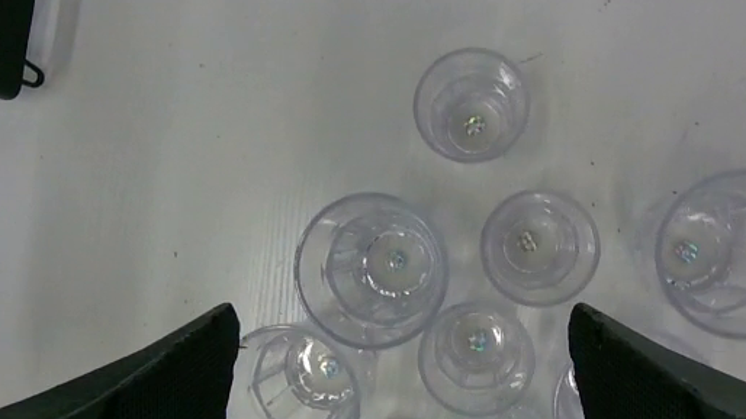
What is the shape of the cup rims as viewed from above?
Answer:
Circular
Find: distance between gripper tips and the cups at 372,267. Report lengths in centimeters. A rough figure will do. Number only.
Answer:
24
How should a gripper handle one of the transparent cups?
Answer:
Grasp it gently by its sides to avoid cracking or tipping it.
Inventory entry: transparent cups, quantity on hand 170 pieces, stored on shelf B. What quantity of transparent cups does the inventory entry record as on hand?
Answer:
170 pieces
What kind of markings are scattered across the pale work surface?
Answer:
Small dark specks
